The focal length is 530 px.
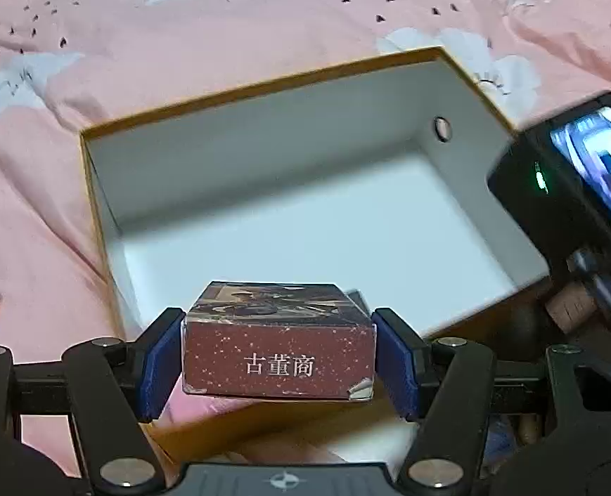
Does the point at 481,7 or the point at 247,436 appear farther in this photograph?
the point at 481,7

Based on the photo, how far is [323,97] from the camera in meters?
0.367

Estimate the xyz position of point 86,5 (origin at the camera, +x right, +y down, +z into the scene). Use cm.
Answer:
(-26.3, -28.4, 53.6)

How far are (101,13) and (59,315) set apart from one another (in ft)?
1.158

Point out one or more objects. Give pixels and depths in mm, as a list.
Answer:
- dark red card box (278, 336): 120 mm
- orange storage box (261, 98): 344 mm
- pink duvet (0, 161): 384 mm

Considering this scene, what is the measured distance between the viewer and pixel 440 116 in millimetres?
406

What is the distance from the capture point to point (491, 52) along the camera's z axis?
528mm

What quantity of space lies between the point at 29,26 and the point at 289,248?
16.98 inches

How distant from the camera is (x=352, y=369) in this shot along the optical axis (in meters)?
0.122

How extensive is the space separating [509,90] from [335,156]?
21.3 centimetres

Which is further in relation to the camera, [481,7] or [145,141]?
[481,7]

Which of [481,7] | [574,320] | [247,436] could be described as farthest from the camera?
[481,7]

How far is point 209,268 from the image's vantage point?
0.373 meters

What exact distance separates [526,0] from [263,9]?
394mm

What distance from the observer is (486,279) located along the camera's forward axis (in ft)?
1.239

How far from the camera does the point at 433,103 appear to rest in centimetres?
40.6

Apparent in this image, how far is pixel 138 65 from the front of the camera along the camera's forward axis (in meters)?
0.428

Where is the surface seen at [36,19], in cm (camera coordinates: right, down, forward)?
(-32.6, -26.8, 52.6)
